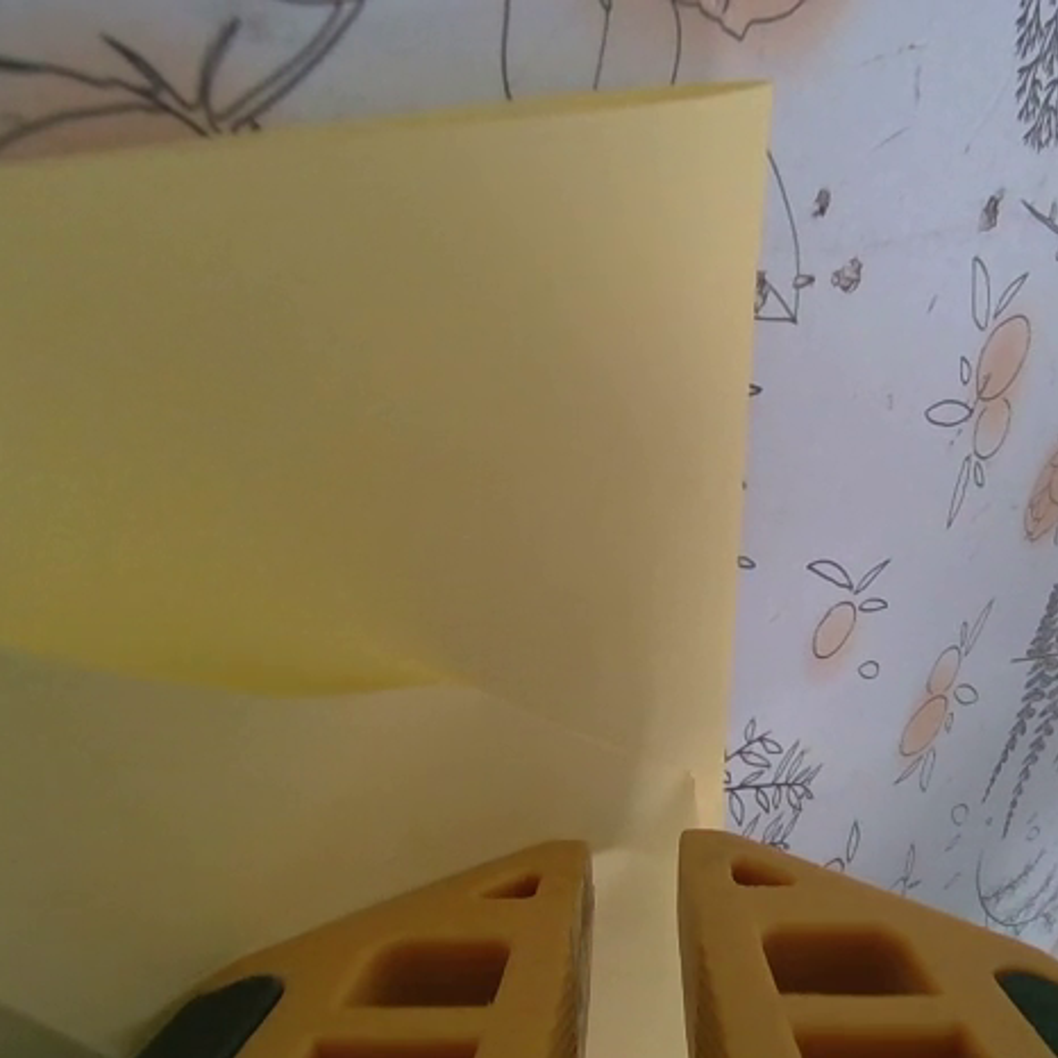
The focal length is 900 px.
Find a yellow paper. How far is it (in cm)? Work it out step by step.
Position in the image: (346, 407)
Endpoints: (296, 694), (335, 128)
Size in the image = √((335 - 296)² + (694 - 128)²) = 567 px
Physical size ≈ 3.7 cm
Distance = focal length · physical size / size in the image = 900 · 3.7 / 567 = 5.9 cm
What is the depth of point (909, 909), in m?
0.073
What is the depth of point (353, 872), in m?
0.071
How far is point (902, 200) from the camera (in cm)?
9.0
